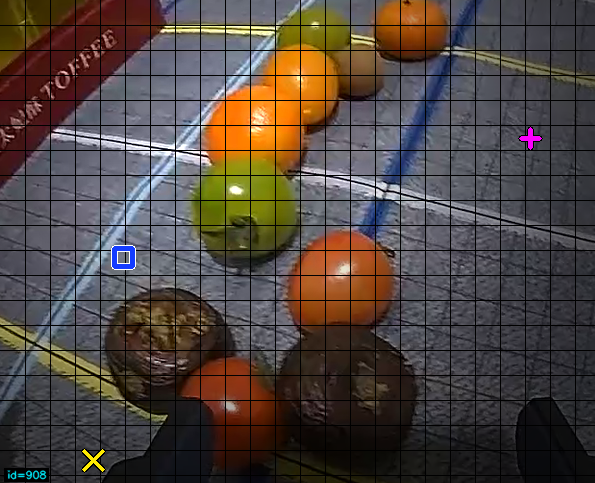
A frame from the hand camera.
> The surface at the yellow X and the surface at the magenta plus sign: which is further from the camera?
surface at the magenta plus sign
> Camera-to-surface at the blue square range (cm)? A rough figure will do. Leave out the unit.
21
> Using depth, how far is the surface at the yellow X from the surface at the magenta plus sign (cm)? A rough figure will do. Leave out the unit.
21
